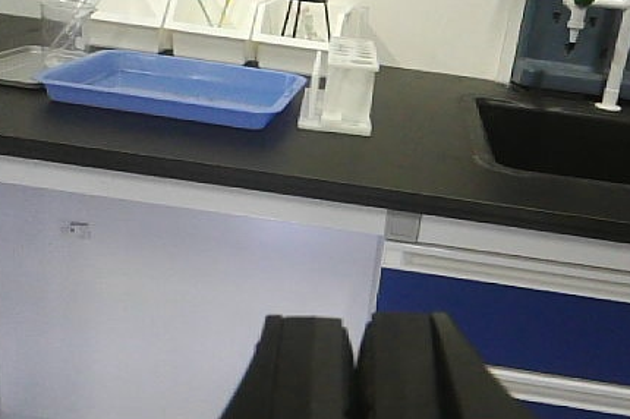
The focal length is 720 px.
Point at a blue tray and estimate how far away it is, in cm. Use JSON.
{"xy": [198, 81], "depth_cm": 113.9}
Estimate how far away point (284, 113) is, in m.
1.032
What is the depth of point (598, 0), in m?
1.258
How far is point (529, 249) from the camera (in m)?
0.808
